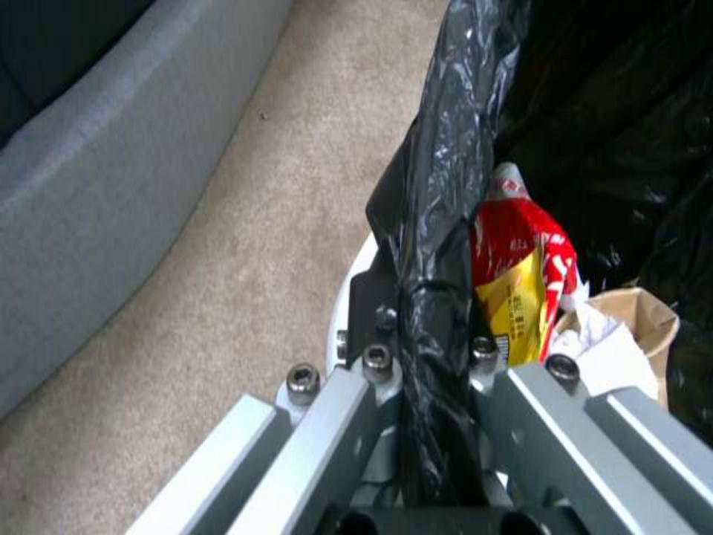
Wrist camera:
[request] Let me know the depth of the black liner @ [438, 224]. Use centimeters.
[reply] 10.4 centimeters
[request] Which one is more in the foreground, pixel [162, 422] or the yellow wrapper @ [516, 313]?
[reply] the yellow wrapper @ [516, 313]
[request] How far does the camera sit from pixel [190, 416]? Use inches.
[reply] 15.7 inches
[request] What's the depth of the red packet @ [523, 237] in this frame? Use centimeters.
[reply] 21.7 centimeters
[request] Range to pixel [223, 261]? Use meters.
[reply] 0.464 meters
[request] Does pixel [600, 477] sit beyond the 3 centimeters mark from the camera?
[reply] yes
